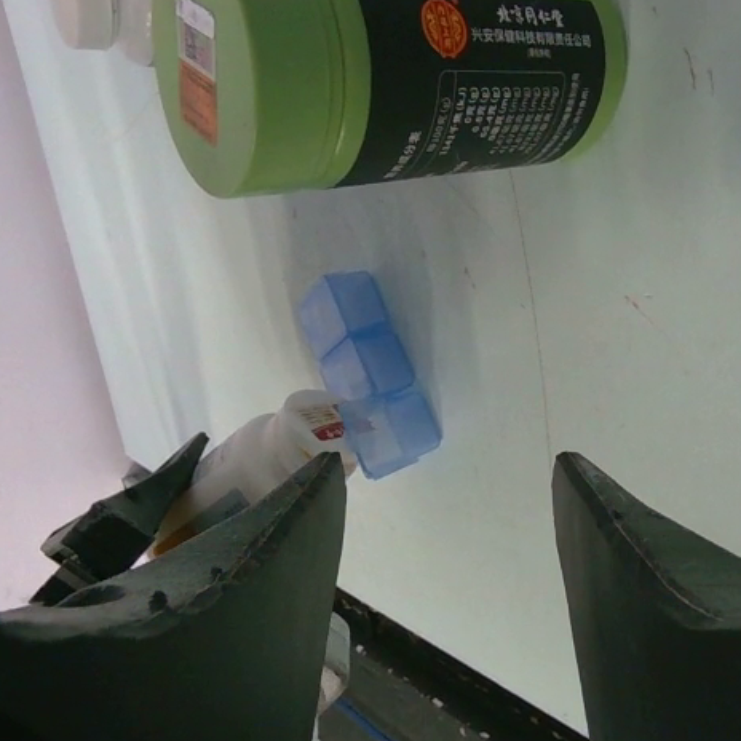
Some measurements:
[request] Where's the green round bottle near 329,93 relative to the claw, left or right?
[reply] Hmm, left.
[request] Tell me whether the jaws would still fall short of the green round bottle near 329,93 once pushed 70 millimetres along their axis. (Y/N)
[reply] N
